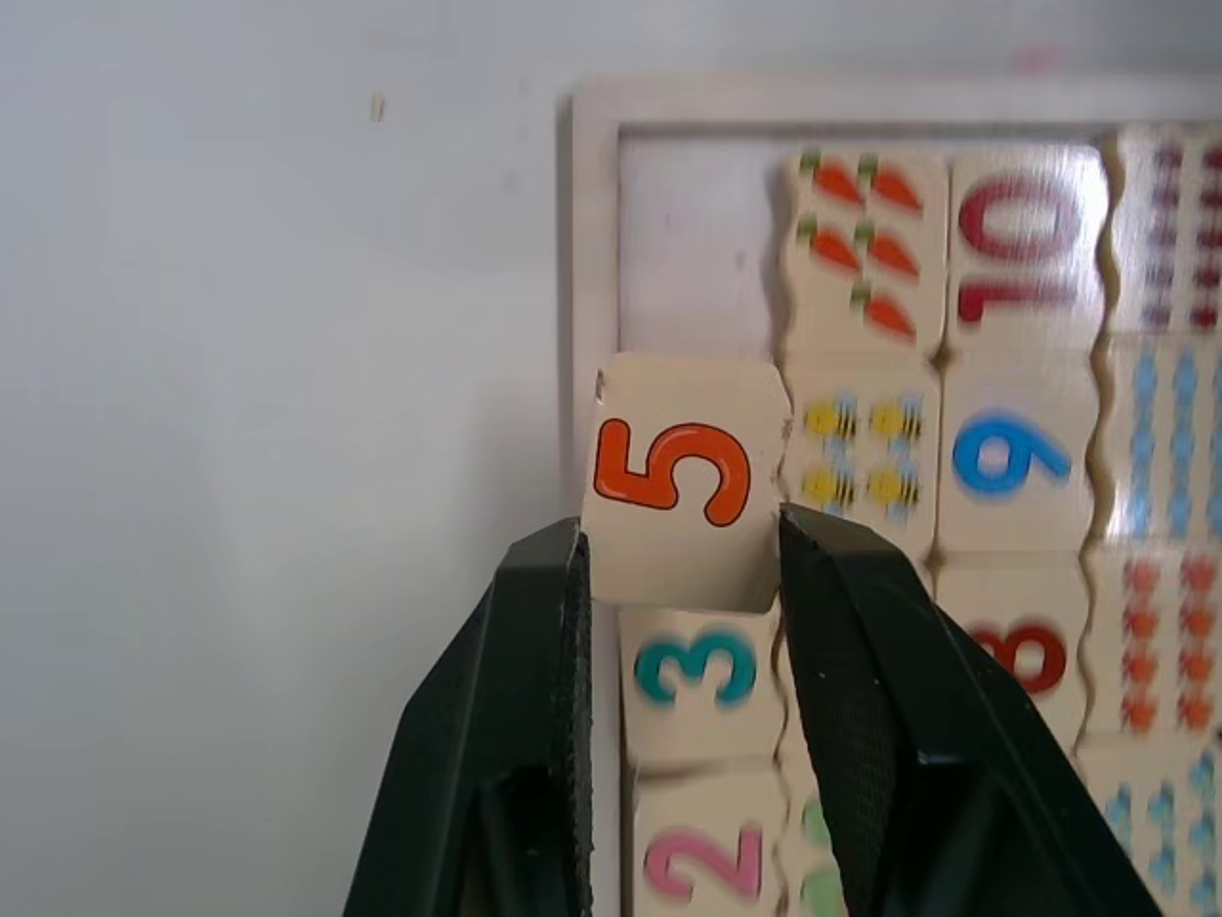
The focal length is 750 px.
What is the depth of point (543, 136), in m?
0.132
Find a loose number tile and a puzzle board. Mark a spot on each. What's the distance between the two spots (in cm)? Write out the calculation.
Loose number tile: at (680, 478), depth: about 9.7 cm
Puzzle board: at (583, 228), depth: about 13.2 cm
Difference across the image: about 4.5 cm
Depth difference = 13.2 - 9.7 = 3.5 cm
Total distance = sqrt(difference across the image^2 + depth difference^2) = sqrt(4.5^2 + 3.5^2) = 5.7 cm
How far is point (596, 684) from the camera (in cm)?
13.5
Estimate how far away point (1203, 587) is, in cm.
13.4
